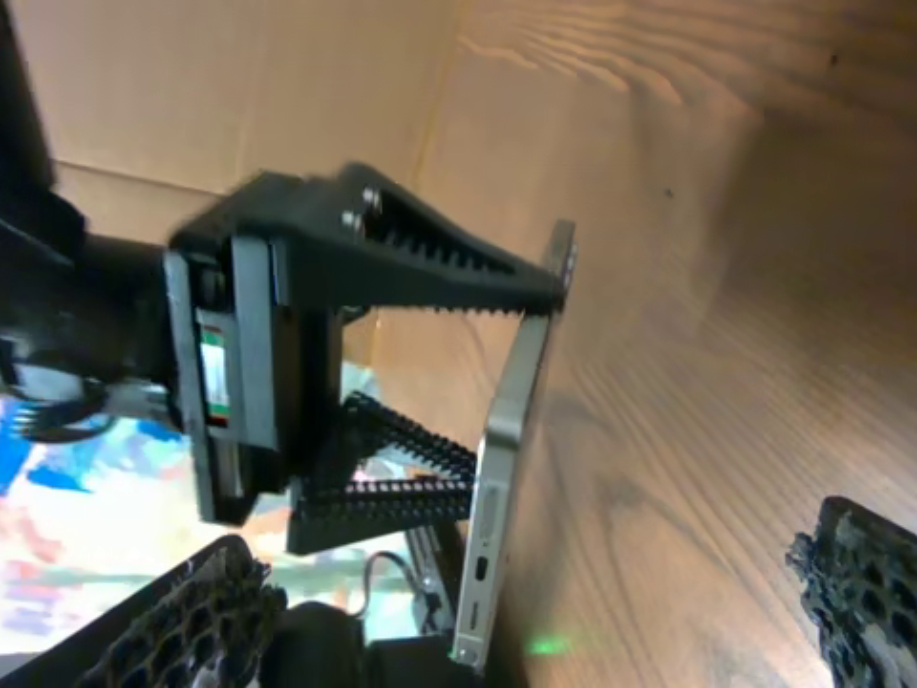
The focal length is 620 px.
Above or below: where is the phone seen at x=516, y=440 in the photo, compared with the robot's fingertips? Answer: Above
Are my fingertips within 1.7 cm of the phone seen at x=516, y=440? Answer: No
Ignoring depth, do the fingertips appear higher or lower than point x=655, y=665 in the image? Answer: Higher
